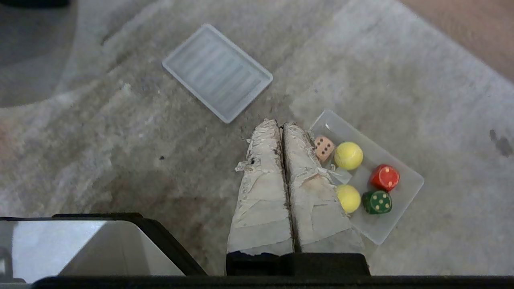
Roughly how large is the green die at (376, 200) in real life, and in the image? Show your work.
Physical size: about 4.9 cm
Opposite edges: (376, 191), (378, 214)
Size in the image = sqrt((378 - 376)^2 + (214 - 191)^2) = 23 px
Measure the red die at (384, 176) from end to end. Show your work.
Physical size: about 5.5 cm
Opposite edges: (379, 188), (390, 166)
Size in the image = sqrt((390 - 379)^2 + (188 - 166)^2) = 25 px
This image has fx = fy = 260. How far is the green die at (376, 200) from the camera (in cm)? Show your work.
Depth = focal length * physical size / size in the image = 260 * 4.9 / 23 = 55.4 cm
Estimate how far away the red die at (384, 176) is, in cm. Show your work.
Depth = focal length * physical size / size in the image = 260 * 5.5 / 25 = 57.2 cm
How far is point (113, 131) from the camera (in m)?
0.693
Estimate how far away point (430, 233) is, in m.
0.588
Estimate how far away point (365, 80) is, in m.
0.687
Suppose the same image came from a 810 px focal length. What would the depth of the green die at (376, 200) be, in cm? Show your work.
Depth = focal length * physical size / size in the image = 810 * 4.9 / 23 = 172.6 cm
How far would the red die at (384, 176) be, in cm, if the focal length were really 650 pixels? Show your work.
Depth = focal length * physical size / size in the image = 650 * 5.5 / 25 = 143.0 cm
